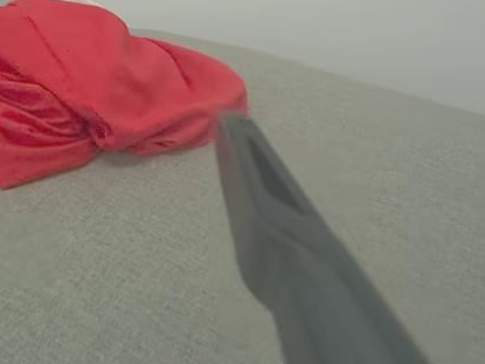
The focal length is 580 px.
- distance camera to the garment at (74, 86): 34 cm
- estimated depth of the point at (190, 29): 79 cm
- the point at (478, 144) observed depth: 46 cm
- the garment at (74, 86) / the point at (206, 26) distance: 47 cm
